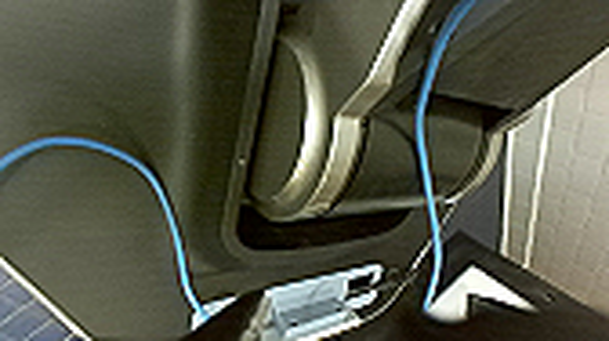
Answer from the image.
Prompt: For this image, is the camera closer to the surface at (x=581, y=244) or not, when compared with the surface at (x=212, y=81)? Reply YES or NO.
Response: NO

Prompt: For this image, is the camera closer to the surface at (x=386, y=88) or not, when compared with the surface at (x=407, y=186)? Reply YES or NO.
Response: YES

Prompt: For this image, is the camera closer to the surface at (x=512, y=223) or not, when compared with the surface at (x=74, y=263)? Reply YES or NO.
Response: NO

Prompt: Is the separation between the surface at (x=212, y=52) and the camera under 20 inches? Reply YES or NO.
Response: YES

